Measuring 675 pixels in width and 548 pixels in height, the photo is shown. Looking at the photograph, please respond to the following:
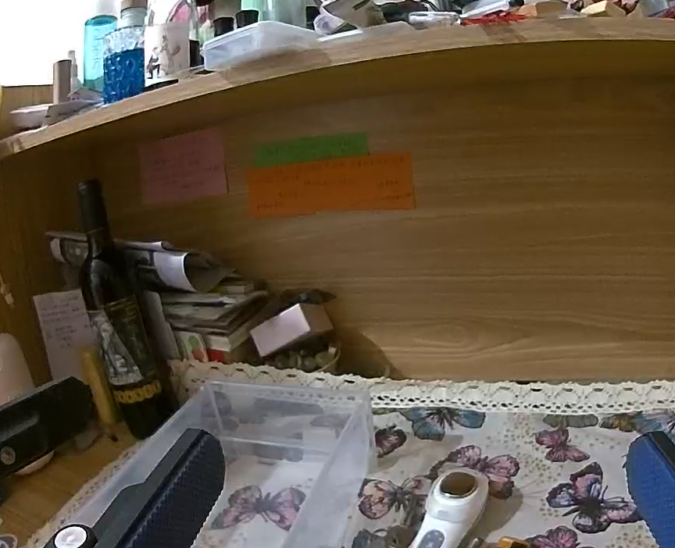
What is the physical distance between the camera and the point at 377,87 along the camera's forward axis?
1.416 feet

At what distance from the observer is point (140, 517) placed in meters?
0.08

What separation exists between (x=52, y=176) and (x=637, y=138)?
28.08 inches

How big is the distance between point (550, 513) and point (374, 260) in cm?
34.0

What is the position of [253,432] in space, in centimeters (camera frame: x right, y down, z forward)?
(-8.5, 15.1, 44.6)

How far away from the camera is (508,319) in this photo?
520mm

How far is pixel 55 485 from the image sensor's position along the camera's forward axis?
1.409ft

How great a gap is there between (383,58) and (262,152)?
0.992 feet

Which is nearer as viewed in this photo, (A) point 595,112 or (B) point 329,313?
(A) point 595,112

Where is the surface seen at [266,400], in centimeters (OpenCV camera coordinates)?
(-6.7, 11.3, 42.7)

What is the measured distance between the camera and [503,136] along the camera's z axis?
46.8cm

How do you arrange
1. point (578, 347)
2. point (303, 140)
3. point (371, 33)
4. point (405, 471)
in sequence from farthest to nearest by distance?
point (303, 140), point (578, 347), point (405, 471), point (371, 33)

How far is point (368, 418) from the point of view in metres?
0.40

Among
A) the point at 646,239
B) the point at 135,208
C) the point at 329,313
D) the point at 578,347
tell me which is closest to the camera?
the point at 646,239

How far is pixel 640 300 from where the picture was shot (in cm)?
45.5

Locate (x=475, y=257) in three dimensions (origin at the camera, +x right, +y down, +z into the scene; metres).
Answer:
(0.151, -0.018, 0.515)

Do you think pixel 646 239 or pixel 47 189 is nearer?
pixel 646 239

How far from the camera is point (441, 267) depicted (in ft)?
1.75

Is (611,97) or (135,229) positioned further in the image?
(135,229)

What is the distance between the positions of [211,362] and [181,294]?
0.09 meters

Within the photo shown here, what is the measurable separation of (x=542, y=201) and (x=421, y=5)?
0.858ft

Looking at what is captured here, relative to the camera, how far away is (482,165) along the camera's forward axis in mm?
485
